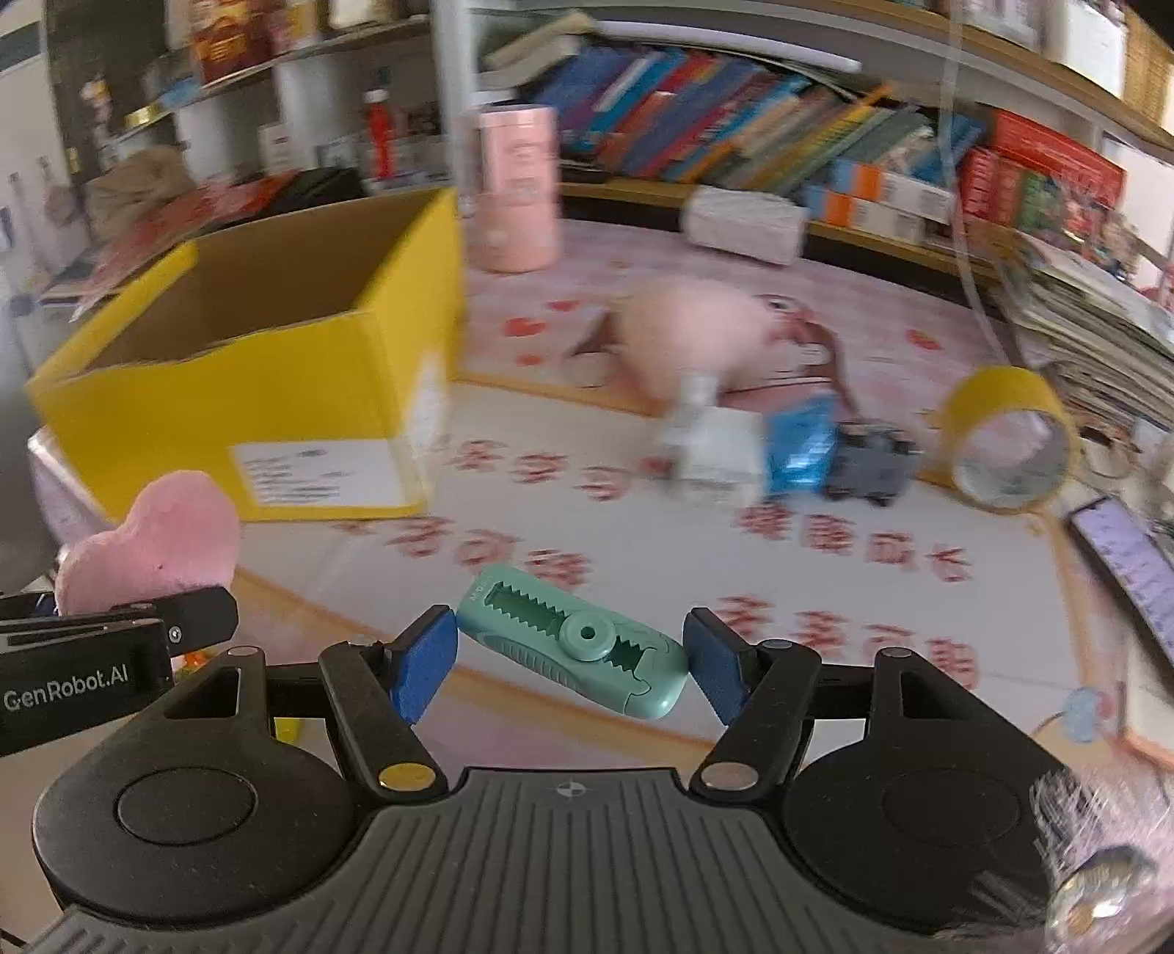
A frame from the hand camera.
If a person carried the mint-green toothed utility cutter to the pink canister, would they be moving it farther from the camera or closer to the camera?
farther

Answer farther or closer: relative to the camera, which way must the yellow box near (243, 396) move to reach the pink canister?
farther

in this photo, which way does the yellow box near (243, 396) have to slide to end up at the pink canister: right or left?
right

